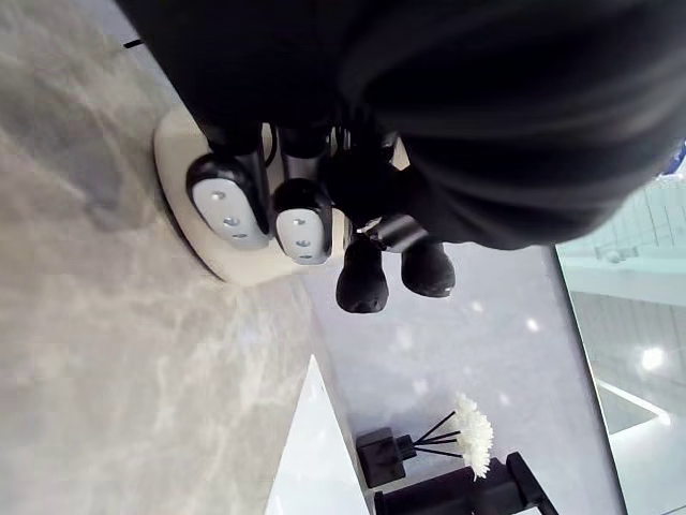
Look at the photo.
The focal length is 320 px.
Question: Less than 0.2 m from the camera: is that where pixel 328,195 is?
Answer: yes

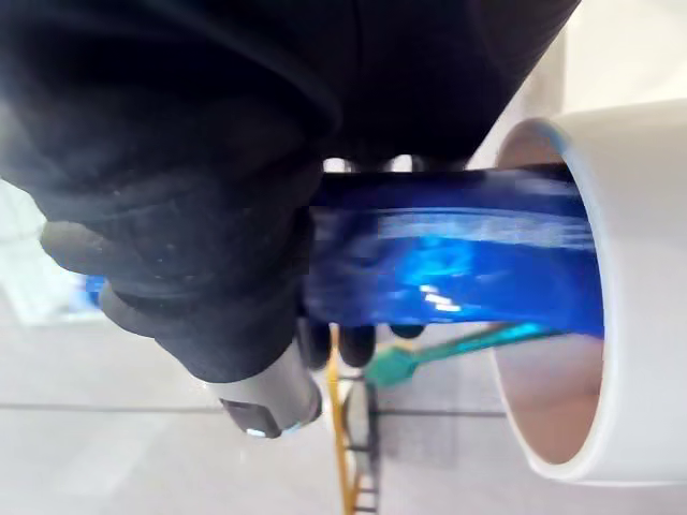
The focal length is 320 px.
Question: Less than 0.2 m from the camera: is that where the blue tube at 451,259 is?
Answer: yes

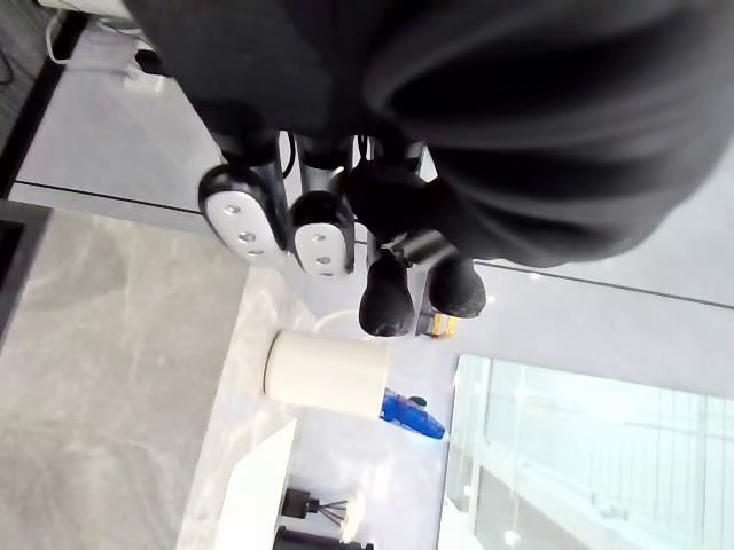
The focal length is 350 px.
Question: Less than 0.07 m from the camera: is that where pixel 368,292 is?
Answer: no

